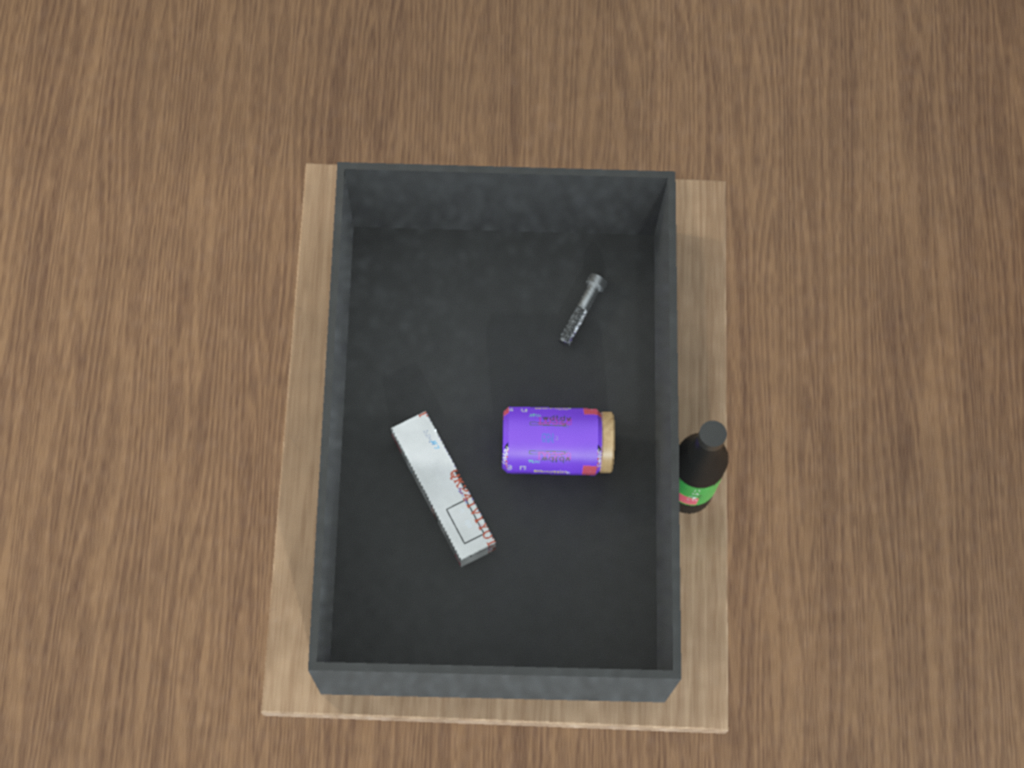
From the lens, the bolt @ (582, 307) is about 2.1 metres away.
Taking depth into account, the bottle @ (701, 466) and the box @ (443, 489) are 0.3 metres apart.
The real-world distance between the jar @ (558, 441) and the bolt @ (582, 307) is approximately 0.2 metres.
